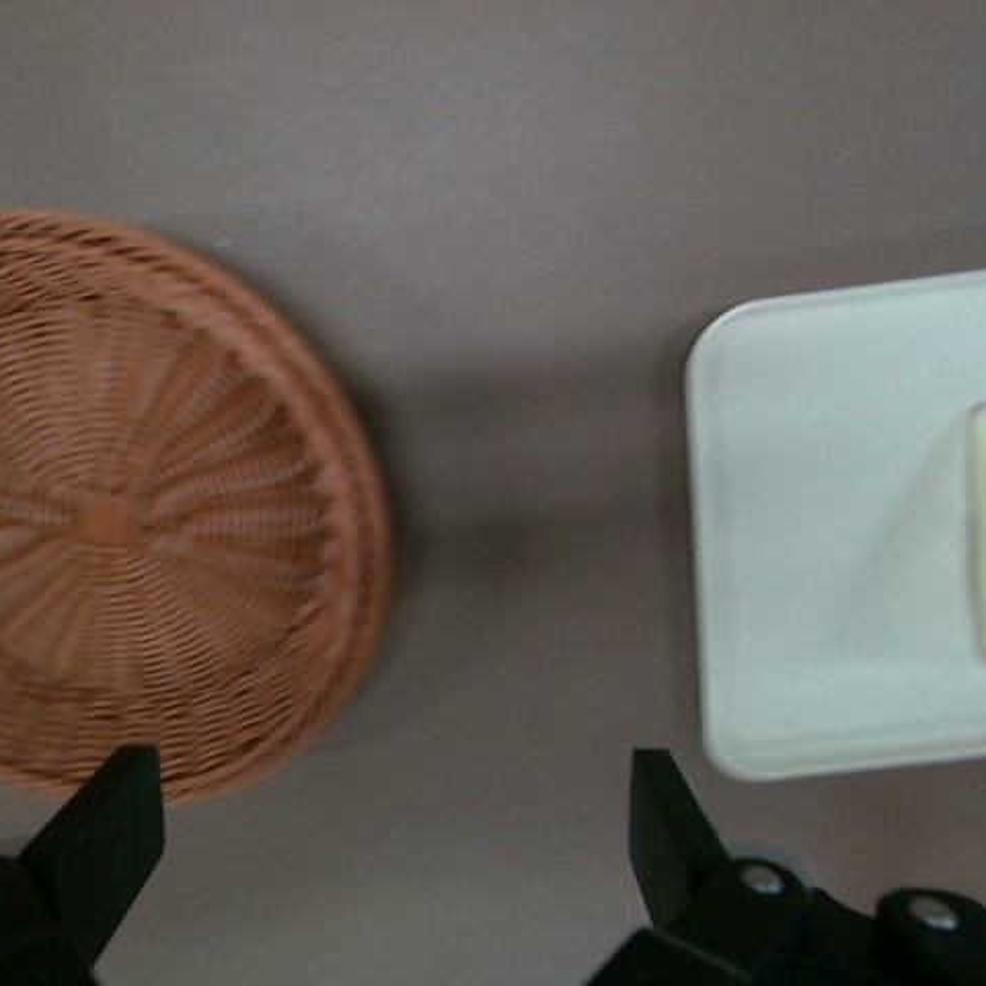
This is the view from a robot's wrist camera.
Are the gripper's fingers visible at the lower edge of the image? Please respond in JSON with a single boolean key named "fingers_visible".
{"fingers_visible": true}
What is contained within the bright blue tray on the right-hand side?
The tray is white, not blue; a pale, partly visible object.
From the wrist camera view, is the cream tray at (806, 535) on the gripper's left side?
No.
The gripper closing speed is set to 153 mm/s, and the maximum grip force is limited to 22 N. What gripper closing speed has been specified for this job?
153 mm/s
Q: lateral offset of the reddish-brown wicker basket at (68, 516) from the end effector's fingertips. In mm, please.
Left by 191 millimetres.
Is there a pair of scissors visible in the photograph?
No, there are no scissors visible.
